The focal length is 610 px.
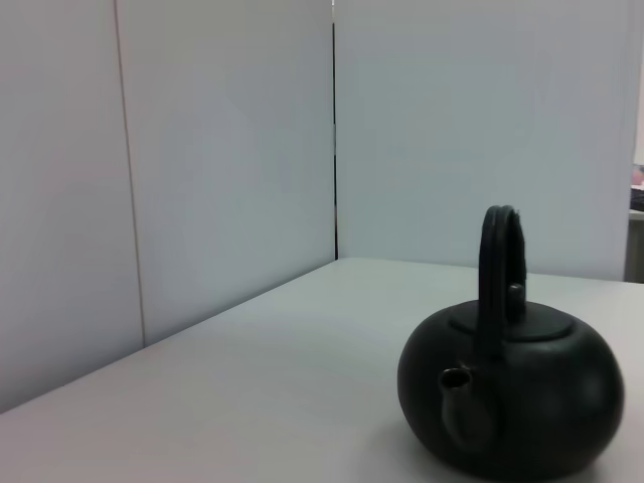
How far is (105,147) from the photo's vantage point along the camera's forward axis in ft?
1.800

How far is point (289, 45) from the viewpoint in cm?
79.3

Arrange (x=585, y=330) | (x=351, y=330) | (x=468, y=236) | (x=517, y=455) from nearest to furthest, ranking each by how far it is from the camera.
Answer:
1. (x=517, y=455)
2. (x=585, y=330)
3. (x=351, y=330)
4. (x=468, y=236)

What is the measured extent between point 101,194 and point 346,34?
48.5 centimetres

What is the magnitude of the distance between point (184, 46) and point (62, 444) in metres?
0.394

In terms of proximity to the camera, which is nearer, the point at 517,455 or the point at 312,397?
the point at 517,455

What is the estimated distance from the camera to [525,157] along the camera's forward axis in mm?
813

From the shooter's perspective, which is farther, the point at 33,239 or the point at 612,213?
the point at 612,213

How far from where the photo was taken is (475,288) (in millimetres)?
770

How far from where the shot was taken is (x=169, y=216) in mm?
628

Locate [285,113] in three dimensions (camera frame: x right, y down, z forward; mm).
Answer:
(-39, -171, 801)

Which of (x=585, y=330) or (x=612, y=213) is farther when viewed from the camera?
(x=612, y=213)

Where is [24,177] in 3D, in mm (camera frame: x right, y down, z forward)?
(-227, -52, 484)

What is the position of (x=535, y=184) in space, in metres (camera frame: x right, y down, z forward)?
(0.292, -0.079, 0.817)

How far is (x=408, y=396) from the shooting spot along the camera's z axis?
0.377m

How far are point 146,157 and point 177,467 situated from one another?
312 millimetres

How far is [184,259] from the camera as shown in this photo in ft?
2.149

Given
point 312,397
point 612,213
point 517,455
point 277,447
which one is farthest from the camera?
point 612,213

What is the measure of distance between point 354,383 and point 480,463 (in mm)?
175

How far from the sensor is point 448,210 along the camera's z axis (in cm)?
88.0

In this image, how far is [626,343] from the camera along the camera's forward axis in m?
0.569

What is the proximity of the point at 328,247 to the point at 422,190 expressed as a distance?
0.167m

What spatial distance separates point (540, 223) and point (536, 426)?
21.55 inches
